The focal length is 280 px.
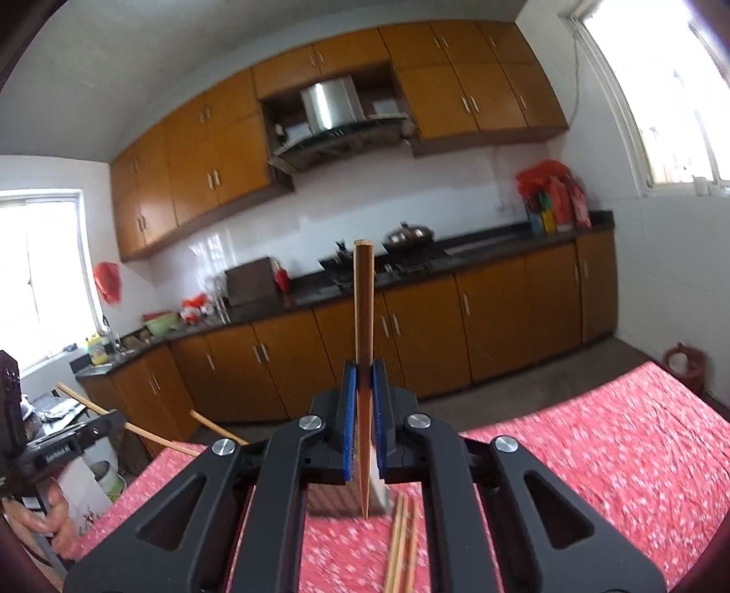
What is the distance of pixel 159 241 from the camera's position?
1750 millimetres

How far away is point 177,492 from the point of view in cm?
4.5

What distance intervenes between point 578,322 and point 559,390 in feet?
1.543

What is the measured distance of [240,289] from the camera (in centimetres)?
202.1

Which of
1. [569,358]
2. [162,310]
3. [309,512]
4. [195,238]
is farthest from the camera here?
[162,310]

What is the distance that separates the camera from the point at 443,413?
4.689 ft

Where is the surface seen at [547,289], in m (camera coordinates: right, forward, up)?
(1.040, 1.359, 0.040)

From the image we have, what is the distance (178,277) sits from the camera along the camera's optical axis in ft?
7.040

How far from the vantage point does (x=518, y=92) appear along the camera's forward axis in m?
1.286

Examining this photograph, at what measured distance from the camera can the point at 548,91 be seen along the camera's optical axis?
124.7 cm

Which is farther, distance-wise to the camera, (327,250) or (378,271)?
(327,250)

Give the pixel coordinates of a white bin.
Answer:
(105, 475)

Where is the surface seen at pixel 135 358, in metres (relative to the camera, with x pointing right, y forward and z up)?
(-1.433, 1.298, -0.389)

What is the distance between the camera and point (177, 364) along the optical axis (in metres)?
1.660

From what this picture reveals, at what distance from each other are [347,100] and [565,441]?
1909 mm

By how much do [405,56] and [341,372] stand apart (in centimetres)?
202.0

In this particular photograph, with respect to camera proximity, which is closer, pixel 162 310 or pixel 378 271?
pixel 378 271

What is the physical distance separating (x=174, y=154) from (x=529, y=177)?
258.7 centimetres
